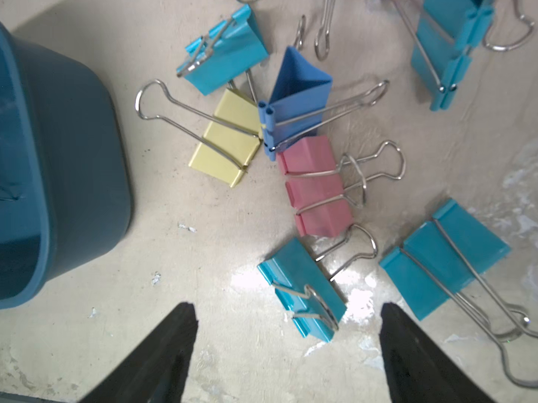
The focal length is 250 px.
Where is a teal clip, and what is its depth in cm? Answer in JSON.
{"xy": [302, 289], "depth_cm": 14.0}
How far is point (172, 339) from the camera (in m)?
0.08
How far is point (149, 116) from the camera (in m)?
0.19
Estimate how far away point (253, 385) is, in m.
0.18
